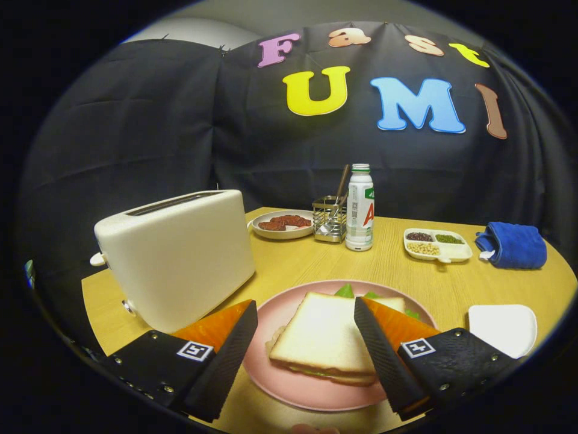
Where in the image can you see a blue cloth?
(512, 244)

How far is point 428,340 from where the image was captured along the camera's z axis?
0.055 metres

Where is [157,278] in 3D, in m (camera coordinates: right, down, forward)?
(-0.146, 0.073, 0.170)

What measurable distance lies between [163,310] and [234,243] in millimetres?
152

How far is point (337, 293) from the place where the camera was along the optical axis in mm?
243

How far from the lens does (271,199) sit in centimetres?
89.4

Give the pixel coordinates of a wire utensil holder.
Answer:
(330, 218)

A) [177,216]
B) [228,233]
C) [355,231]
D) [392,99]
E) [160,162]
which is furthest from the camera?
[160,162]

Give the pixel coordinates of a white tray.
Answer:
[503, 329]

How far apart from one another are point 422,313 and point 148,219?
0.322m

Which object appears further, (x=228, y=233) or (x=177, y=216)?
(x=228, y=233)

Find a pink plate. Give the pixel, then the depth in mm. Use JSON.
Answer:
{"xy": [283, 313], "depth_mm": 232}

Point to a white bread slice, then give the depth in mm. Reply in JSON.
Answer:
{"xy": [322, 331], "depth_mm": 154}

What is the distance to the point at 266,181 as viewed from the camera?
88.4cm

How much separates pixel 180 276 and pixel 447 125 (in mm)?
859

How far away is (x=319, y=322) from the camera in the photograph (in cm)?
16.6

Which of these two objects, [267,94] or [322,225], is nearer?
[322,225]

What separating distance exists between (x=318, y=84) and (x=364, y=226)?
73.4 cm

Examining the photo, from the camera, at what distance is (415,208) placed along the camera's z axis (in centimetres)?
59.6

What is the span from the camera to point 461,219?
510 mm

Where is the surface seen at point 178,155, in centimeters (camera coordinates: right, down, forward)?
(-55.5, -35.3, 82.8)

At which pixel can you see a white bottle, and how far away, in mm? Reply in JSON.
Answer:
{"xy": [359, 207], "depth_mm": 370}

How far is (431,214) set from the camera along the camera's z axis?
0.569 meters
